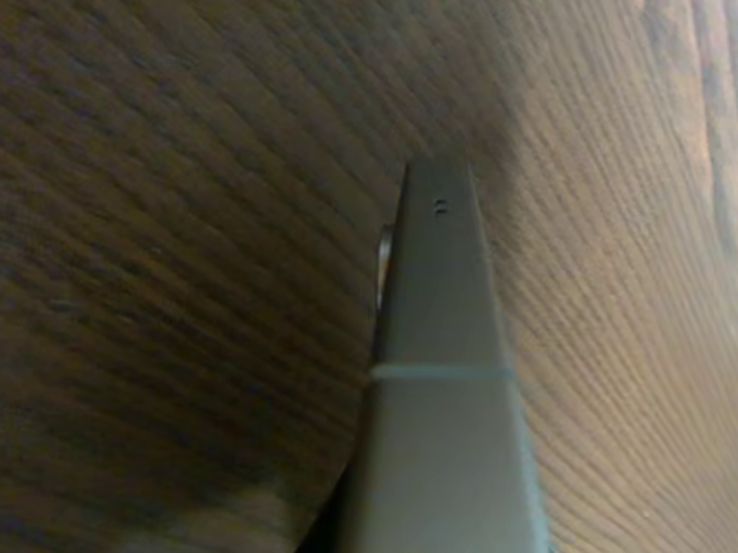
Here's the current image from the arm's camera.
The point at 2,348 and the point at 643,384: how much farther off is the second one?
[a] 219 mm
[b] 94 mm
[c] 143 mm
b
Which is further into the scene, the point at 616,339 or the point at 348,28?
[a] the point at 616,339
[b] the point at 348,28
a
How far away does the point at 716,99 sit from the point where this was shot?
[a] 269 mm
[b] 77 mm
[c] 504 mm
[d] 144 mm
d
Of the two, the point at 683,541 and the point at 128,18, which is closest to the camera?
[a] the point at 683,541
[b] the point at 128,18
b
